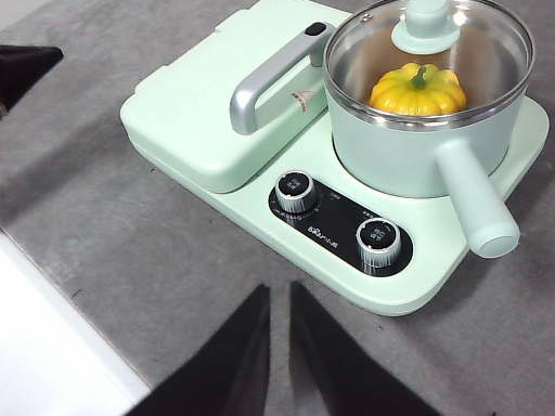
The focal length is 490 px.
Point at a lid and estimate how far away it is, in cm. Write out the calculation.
Location: (414, 24)
Edge pixels: (325, 61), (533, 61)
Size in the image = 533 - 325 = 208 px
True size: about 15.1 cm
Depth = focal length * true size / size in the image = 490 * 15.1 / 208 = 35.6 cm
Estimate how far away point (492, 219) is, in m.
0.307
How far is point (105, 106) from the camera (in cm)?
64.6
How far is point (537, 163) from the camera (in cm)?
47.2
